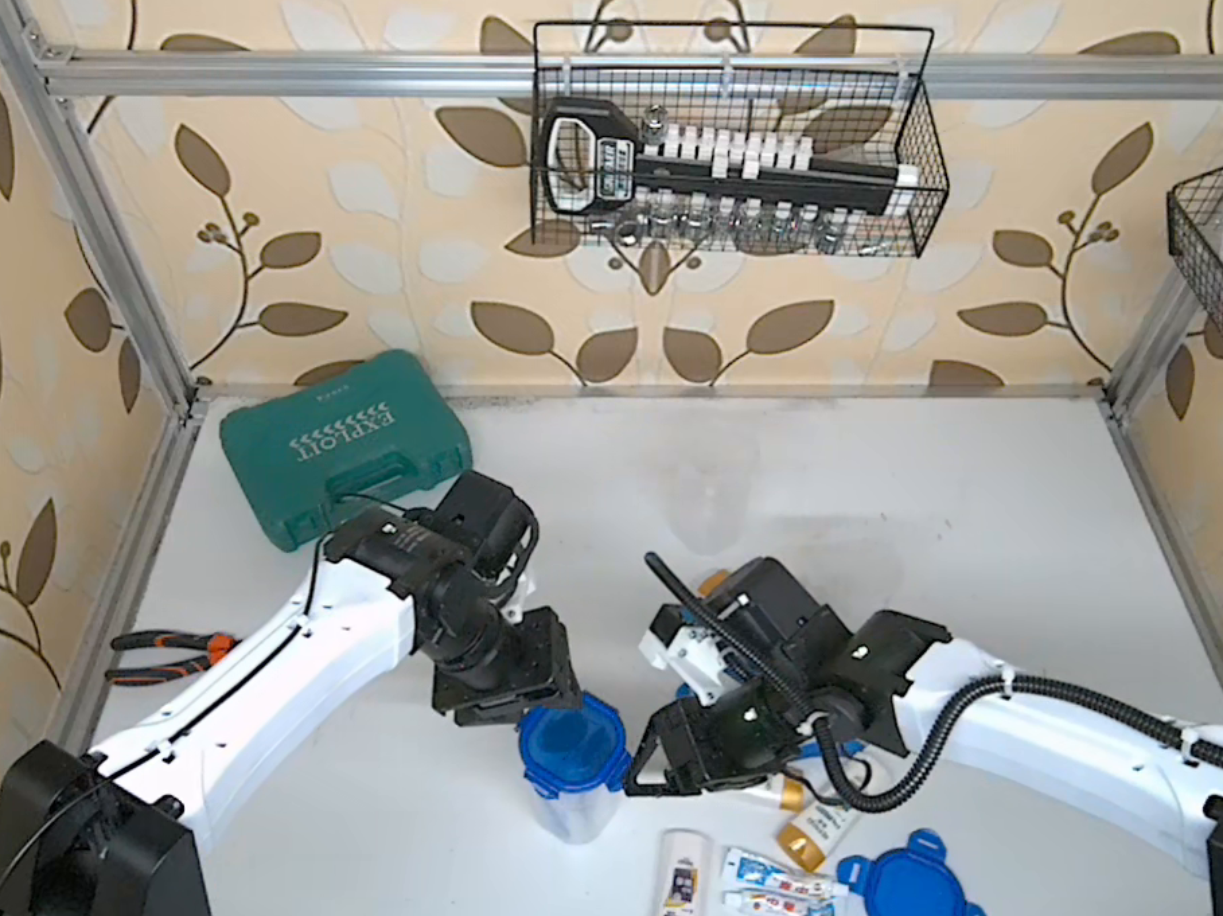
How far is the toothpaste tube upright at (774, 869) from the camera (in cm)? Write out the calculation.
Physical span ~ 9.7 cm
Opposite edges: (719, 863), (830, 875)
Apparent span = sqrt((830 - 719)**2 + (875 - 863)**2) = 112 px
Focal length ~ 990 px
Depth = focal length * physical span / apparent span = 990 * 9.7 / 112 = 85.7 cm
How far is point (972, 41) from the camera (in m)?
0.930
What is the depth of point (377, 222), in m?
1.082
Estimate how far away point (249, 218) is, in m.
1.096
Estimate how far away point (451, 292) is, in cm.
117.2
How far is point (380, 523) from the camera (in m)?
0.611
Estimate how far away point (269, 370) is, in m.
1.256
